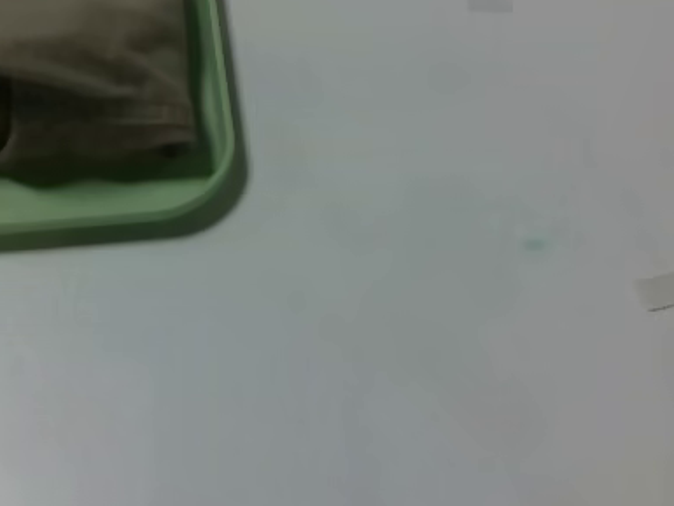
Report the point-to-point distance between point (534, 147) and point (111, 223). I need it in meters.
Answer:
0.178 m
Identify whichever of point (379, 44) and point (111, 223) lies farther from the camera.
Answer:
point (379, 44)
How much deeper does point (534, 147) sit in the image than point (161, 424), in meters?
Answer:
0.079 m
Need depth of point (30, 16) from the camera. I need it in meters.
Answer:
0.377 m
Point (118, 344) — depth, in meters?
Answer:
0.383 m
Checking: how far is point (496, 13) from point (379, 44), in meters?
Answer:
0.058 m
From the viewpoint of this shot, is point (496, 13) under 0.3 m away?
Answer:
no
